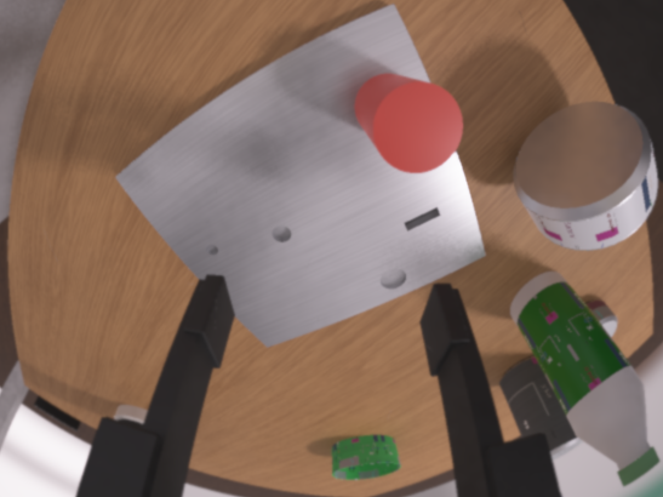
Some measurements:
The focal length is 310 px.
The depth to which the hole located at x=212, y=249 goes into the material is 0.004 metres.
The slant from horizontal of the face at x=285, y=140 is 0°.
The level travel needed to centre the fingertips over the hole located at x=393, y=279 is 0.073 metres.
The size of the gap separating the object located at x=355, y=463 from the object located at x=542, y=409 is 0.167 metres.
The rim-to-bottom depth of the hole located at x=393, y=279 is 0.004 metres.
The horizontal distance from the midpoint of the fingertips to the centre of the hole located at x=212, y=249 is 0.073 metres.
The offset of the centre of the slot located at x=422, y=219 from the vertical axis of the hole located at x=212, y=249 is 0.128 metres.
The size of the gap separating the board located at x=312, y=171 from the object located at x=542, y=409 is 0.196 metres.
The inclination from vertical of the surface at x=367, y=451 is 3°.
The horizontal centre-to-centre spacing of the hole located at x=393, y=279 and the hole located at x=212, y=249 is 0.117 metres.
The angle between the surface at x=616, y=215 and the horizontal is 21°.
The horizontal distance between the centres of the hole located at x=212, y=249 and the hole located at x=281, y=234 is 0.046 metres.
